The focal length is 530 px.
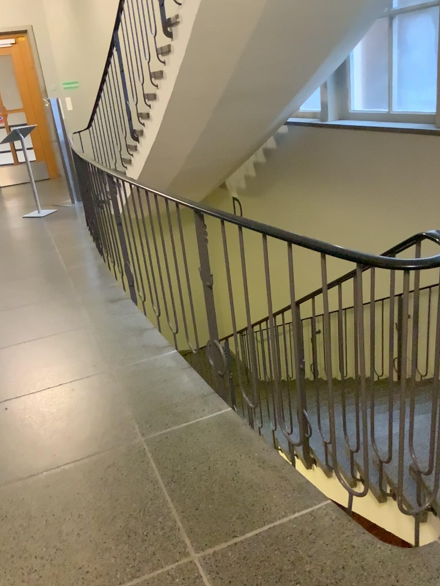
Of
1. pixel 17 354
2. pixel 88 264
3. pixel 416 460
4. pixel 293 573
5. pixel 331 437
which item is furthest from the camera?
pixel 88 264

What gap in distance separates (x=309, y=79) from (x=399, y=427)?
353cm

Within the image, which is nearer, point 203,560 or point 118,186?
point 203,560

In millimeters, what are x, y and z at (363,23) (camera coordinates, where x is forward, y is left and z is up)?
(3837, -1036, 1937)

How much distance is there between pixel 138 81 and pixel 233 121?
0.93 metres

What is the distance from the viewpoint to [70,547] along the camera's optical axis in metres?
1.75

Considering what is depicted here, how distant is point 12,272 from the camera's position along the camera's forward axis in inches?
184

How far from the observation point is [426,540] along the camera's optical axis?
164 cm

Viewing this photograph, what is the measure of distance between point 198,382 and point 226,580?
1156 millimetres

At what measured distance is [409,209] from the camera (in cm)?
457

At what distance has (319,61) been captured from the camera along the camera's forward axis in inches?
166

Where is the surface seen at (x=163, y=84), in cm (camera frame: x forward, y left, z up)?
(432, 46, 170)

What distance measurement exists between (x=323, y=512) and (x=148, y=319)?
1.80 meters

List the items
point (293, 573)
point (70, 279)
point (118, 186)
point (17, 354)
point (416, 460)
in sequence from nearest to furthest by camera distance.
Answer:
point (293, 573)
point (416, 460)
point (17, 354)
point (118, 186)
point (70, 279)

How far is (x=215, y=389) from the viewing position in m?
2.55

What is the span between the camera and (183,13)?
3585mm

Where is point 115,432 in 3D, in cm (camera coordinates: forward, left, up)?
(232, 46, -61)

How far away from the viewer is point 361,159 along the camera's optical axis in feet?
16.1

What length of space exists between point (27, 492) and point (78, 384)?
0.77 metres

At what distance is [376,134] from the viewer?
4583 mm

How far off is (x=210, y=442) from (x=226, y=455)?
11cm

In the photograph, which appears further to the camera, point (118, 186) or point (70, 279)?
point (70, 279)

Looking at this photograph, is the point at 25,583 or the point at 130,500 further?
the point at 130,500
